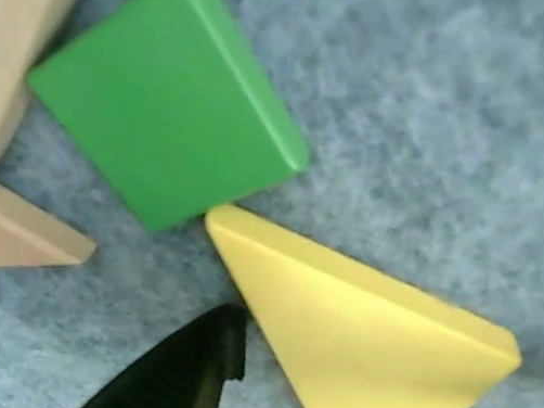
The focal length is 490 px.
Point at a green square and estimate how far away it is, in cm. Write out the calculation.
Pixel: (163, 96)
Edges: (111, 17), (226, 202)
Apparent size = √((226 - 111)² + (202 - 17)²) = 218 px
Physical size ≈ 3.4 cm
Depth = focal length × physical size / apparent size = 490 × 3.4 / 218 = 7.6 cm
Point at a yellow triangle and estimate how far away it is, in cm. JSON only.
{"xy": [385, 361], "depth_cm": 10.2}
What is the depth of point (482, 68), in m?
0.08
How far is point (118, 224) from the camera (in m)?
0.11
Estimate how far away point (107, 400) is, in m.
0.09
